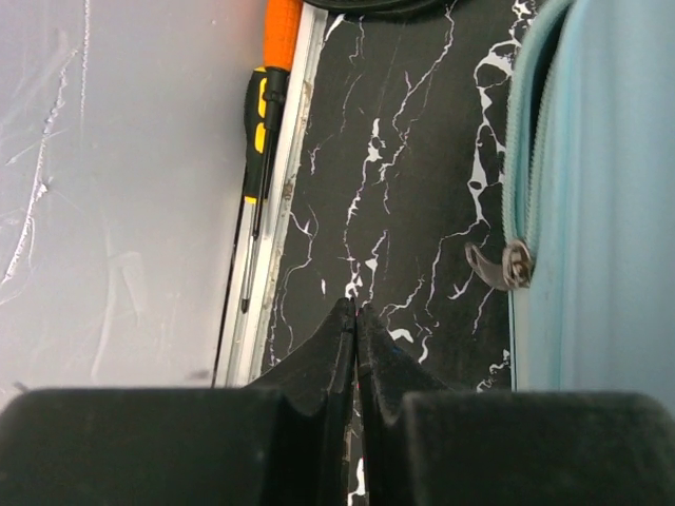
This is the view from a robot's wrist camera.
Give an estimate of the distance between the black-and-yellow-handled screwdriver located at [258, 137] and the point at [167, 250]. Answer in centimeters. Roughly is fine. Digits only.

11

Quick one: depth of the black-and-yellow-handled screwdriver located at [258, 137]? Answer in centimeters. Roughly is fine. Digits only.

35

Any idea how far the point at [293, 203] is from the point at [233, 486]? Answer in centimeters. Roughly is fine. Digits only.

29

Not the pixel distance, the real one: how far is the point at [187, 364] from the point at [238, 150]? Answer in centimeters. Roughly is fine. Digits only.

18

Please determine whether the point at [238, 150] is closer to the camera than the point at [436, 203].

No.

